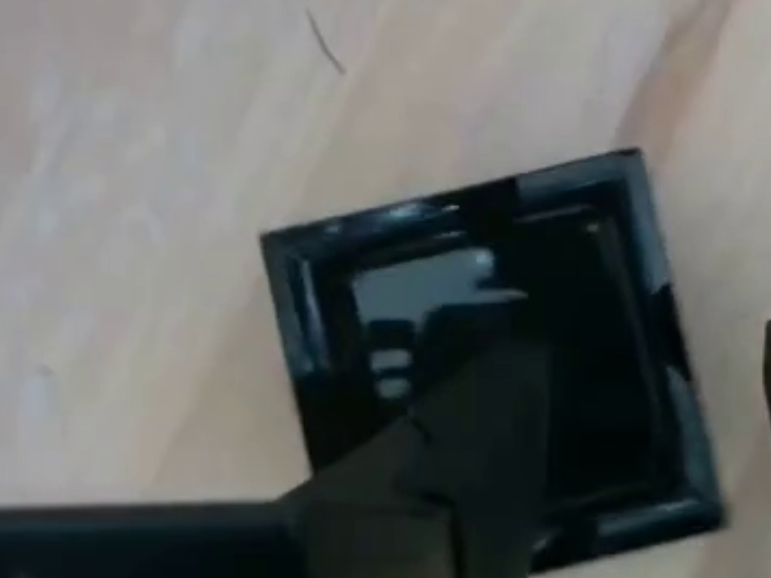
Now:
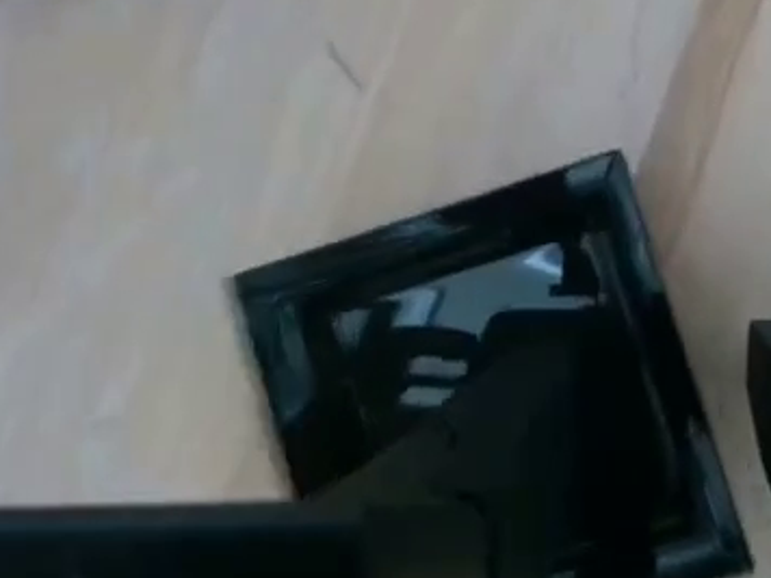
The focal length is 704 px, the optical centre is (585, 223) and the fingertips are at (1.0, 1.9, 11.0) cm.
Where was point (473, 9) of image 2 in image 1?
[454, 13]
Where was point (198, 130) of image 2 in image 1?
[172, 98]
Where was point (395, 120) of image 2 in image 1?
[370, 109]
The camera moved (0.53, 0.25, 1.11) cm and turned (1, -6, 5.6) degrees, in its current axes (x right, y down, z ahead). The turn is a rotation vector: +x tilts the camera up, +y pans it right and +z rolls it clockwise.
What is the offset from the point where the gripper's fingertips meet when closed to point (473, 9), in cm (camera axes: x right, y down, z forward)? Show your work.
In image 1: (454, 13)
Lens distortion: small
Corrected for the turn = (454, 13) rotated by (-1, 6, -5.6) degrees = (511, 39)
Shift in x = 511 - 473 = 38 px
Pixels from centre = 511 - 585 = -74 px
Depth = (focal length * move right - pixels from centre * move ahead) / shift = (704 * 0.53 - (-74) * 1.11) / 38 = (373.12 - (-82.14)) / 38 = 455.26 / 38 = 12.0 cm
Right of the camera = (x - centre x) * depth / focal length = (473 - 585) * 12.0 / 704 = -1.9 cm
Down from the camera = (y - centre y) * depth / focal length = (9 - 223) * 12.0 / 704 = -3.6 cm
Offset = (right, down, depth) - fingertips = (-1.9, -3.6, 12.0) - (1.0, 1.9, 11.0) = (-2.9, -5.5, 1.0) cm
If I closed now, would that point be between the fingertips? no
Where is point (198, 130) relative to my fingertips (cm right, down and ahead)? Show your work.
In image 1: (172, 98)
Lens distortion: small
Corrected for the turn = (172, 98) rotated by (-1, 6, -5.6) degrees = (258, 152)
Shift in x = 258 - 198 = 60 px
Pixels from centre = 258 - 585 = -327 px
Depth = (focal length * move right - pixels from centre * move ahead) / shift = (704 * 0.53 - (-327) * 1.11) / 60 = (373.12 - (-362.97)) / 60 = 736.09 / 60 = 12.3 cm
Right of the camera = (x - centre x) * depth / focal length = (198 - 585) * 12.3 / 704 = -6.8 cm
Down from the camera = (y - centre y) * depth / focal length = (130 - 223) * 12.3 / 704 = -1.6 cm
Offset = (right, down, depth) - fingertips = (-6.8, -1.6, 12.3) - (1.0, 1.9, 11.0) = (-7.8, -3.5, 1.3) cm
If I closed now, would that point be between the fingertips? no
